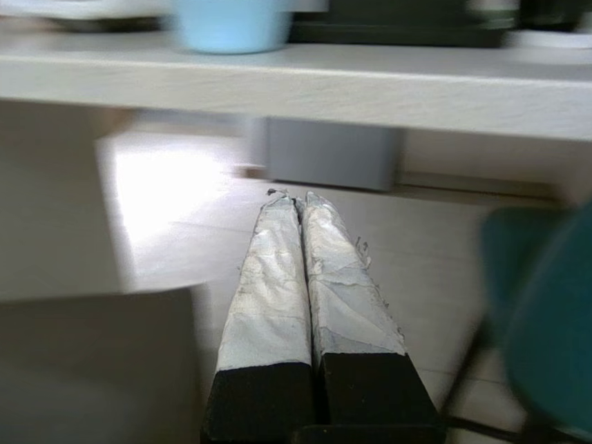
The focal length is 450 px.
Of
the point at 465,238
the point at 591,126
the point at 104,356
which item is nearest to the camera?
the point at 591,126

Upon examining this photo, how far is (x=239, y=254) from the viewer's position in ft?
5.565

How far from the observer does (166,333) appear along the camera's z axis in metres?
0.467

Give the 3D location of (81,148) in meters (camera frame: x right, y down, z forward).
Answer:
(-0.520, -0.177, 1.045)

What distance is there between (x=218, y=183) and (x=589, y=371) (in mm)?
2042

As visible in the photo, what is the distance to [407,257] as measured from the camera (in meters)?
1.728

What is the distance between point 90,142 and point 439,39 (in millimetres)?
876

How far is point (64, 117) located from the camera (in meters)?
0.973

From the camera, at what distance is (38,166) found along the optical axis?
91.3 cm

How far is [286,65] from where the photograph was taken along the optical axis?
35.7 cm

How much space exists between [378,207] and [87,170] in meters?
1.343

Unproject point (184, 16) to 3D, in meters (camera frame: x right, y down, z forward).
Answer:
(-0.099, -0.181, 0.392)

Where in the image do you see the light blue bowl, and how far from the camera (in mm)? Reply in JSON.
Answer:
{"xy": [230, 22], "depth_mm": 399}

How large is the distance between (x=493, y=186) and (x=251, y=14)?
2050mm

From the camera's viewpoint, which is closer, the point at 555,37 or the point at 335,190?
the point at 555,37

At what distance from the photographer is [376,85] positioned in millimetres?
345

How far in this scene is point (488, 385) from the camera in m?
1.190

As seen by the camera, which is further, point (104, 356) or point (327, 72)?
point (104, 356)
